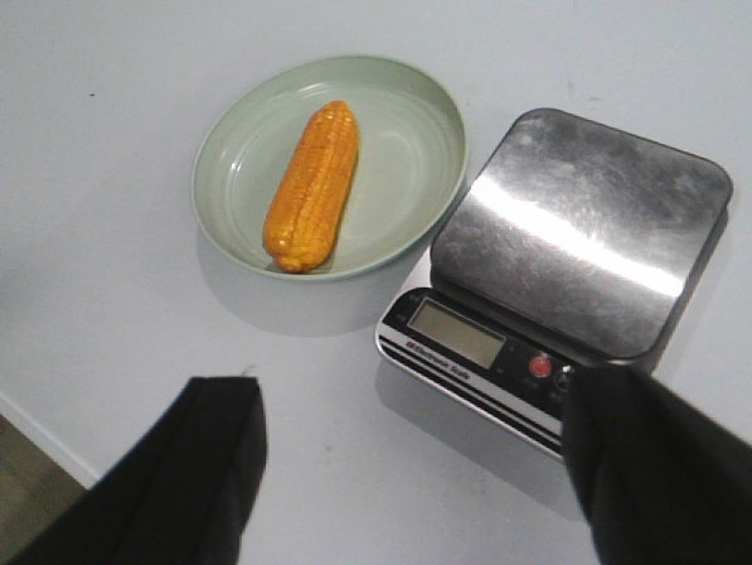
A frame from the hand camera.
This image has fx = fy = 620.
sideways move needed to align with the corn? left: 6.5 centimeters
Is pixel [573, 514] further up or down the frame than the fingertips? down
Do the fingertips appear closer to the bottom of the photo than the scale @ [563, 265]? yes
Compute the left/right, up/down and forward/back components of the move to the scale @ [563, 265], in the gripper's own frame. right: 8.7 centimeters, down: 6.0 centimeters and forward: 22.5 centimeters
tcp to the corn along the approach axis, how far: about 27.3 centimeters
